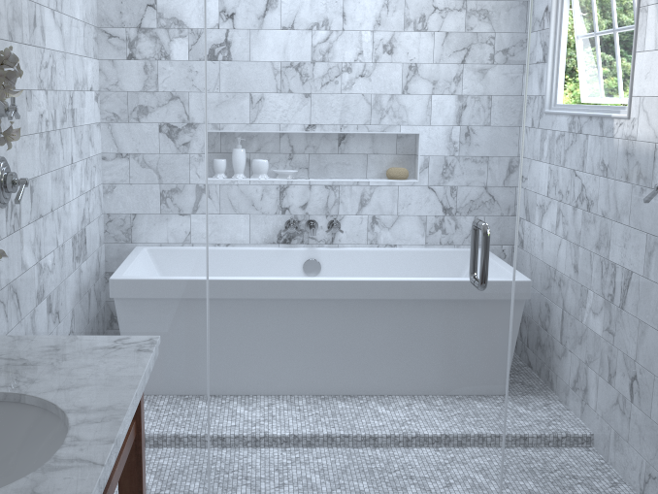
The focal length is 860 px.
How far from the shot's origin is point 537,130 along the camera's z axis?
6415 mm

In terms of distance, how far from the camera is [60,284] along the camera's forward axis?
5.43 meters

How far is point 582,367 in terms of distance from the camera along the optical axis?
17.8ft

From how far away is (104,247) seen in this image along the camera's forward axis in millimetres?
6322

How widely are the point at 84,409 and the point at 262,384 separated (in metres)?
3.67

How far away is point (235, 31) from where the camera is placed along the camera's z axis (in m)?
6.65

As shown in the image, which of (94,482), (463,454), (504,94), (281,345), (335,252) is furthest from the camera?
(504,94)

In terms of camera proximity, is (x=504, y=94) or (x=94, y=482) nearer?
(x=94, y=482)

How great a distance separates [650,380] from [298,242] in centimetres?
251

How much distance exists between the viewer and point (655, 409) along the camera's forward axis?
4929 mm

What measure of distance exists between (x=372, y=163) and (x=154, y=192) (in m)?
1.63

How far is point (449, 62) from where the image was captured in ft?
21.9

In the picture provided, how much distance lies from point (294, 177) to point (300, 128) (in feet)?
1.19

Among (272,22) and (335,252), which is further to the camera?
(272,22)

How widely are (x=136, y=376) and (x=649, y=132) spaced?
444cm

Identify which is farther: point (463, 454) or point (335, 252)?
point (335, 252)

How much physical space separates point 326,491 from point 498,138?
3228mm

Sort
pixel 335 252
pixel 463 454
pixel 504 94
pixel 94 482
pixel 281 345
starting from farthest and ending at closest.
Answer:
1. pixel 504 94
2. pixel 335 252
3. pixel 281 345
4. pixel 463 454
5. pixel 94 482

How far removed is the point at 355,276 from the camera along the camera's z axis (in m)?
6.11

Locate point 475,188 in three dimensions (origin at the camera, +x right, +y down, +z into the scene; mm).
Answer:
(1076, -429, 6431)

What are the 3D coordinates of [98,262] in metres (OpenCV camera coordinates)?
(-1.67, 0.11, 6.15)

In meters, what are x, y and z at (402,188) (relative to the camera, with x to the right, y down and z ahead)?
(0.53, -0.43, 6.34)

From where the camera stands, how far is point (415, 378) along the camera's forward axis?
5.37 m
